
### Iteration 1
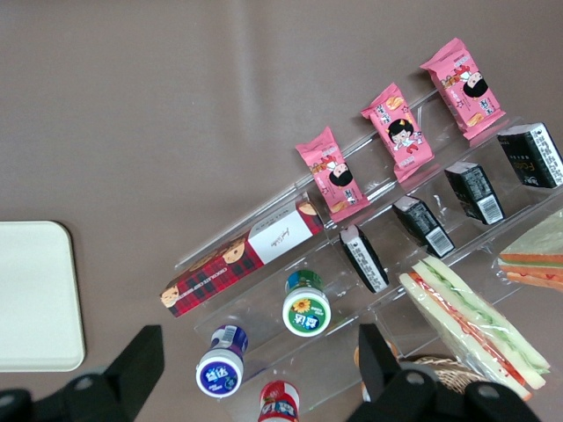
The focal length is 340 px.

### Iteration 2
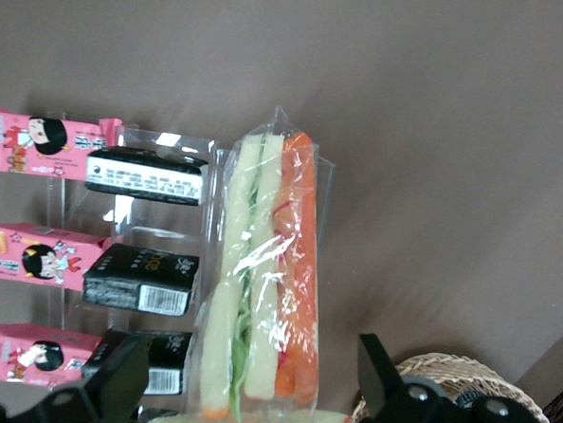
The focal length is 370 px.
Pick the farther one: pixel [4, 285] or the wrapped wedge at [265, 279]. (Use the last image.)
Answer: Pixel [4, 285]
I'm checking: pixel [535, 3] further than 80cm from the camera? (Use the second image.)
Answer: Nope

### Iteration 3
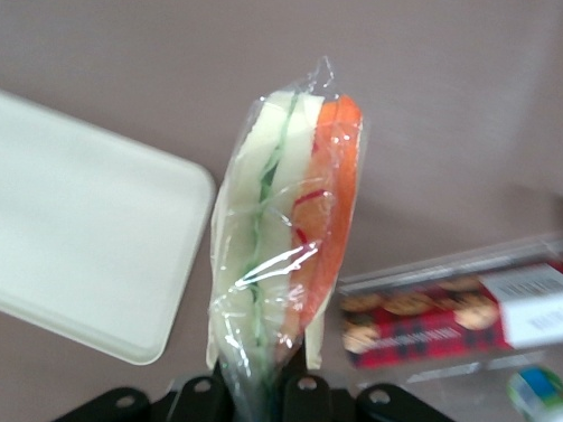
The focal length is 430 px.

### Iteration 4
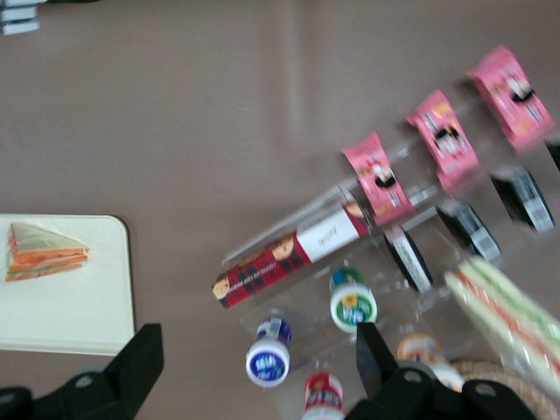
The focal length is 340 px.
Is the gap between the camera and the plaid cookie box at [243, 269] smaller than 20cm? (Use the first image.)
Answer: Nope
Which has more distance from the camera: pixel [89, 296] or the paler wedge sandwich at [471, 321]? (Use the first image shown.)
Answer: Pixel [89, 296]
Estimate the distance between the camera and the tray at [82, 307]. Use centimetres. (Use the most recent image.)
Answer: 63.1cm
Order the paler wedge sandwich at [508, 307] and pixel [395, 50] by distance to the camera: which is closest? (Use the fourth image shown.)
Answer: The paler wedge sandwich at [508, 307]
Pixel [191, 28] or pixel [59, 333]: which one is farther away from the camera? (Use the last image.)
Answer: Pixel [59, 333]
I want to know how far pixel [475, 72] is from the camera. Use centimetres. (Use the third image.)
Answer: 45.9cm
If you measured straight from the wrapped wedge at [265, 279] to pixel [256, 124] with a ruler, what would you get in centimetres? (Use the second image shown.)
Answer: 23.1cm
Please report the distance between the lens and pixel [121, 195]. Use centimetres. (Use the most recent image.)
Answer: 59.4cm
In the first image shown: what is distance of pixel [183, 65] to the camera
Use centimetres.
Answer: 50.8cm
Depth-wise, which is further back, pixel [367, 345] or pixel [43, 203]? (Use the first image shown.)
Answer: Pixel [43, 203]
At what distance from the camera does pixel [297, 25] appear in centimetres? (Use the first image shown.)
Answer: 49.4cm
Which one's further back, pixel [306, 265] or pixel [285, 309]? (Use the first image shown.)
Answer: Pixel [306, 265]
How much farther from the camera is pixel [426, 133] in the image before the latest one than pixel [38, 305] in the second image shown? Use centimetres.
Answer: 7.7cm
